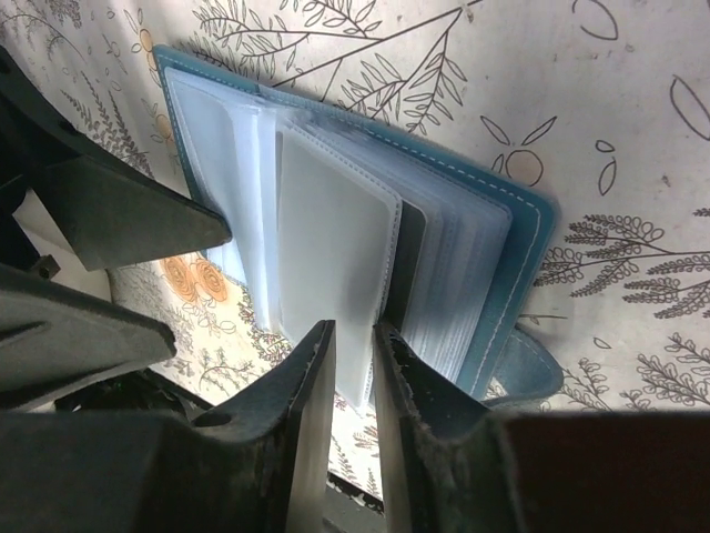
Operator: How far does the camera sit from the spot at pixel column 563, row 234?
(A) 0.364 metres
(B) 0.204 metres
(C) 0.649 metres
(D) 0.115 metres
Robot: D
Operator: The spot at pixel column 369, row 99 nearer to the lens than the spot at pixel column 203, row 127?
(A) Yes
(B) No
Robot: A
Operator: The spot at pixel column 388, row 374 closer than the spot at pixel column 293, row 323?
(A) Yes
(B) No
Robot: A
